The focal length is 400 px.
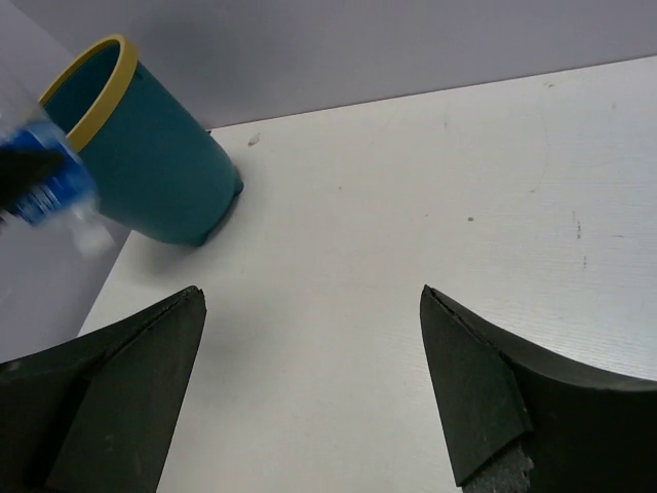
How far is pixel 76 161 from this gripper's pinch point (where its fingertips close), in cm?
30.8

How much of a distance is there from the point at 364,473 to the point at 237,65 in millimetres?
640

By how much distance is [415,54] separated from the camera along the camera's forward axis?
1.810 ft

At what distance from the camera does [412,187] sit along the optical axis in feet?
1.765

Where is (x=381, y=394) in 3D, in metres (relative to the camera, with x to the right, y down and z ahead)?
(0.057, 0.153, 0.433)

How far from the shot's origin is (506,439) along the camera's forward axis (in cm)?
7.9

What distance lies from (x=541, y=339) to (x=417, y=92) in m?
0.405

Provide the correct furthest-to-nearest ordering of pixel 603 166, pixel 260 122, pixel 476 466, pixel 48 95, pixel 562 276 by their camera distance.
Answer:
pixel 260 122 > pixel 48 95 > pixel 603 166 > pixel 562 276 > pixel 476 466

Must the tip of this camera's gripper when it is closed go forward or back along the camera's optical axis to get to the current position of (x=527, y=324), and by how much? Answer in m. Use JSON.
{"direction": "forward", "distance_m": 0.243}

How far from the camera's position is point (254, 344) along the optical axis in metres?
0.552

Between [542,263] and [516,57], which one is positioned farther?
[516,57]

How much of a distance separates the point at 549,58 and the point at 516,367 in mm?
546

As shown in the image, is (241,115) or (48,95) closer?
(48,95)

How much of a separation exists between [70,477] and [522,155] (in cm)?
51.6

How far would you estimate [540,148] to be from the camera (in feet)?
1.541

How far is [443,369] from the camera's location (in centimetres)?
12.0

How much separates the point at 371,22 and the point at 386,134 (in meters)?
0.152

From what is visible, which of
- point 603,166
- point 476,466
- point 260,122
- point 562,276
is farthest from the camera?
point 260,122

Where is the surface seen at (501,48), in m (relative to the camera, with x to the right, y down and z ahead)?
(0.218, -0.257, 0.502)

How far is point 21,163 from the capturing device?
0.320m

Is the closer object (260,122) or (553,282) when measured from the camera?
(553,282)

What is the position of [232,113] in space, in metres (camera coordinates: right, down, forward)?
(-0.195, -0.282, 0.812)

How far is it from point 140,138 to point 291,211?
0.236 meters

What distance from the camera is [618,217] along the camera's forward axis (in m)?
0.394

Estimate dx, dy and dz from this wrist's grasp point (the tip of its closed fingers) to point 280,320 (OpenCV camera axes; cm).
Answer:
(-5.9, 7.6, 39.8)

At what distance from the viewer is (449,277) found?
45.5 centimetres

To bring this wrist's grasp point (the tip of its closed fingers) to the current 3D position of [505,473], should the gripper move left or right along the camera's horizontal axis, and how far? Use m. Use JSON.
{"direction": "right", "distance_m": 0.042}
